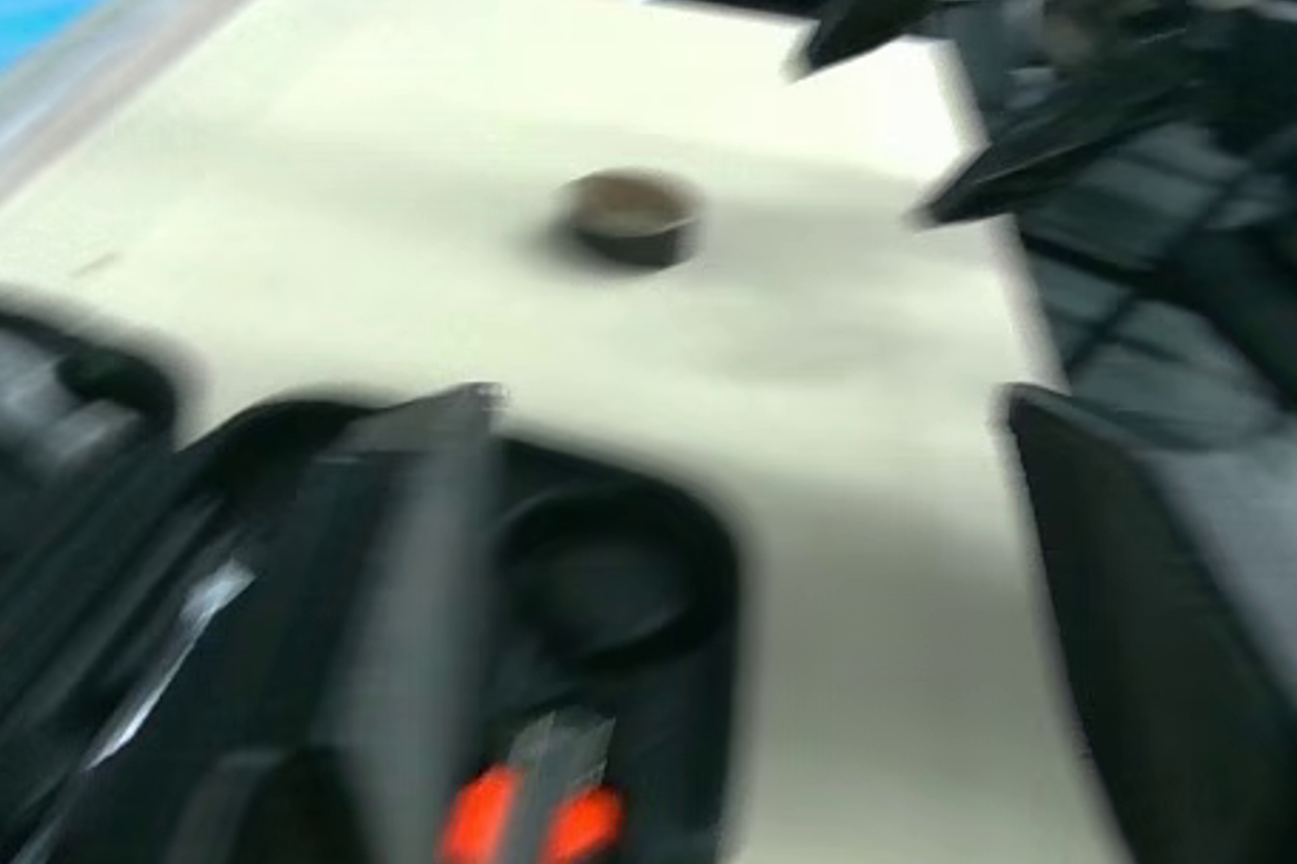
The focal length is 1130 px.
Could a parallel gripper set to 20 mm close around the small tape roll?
no
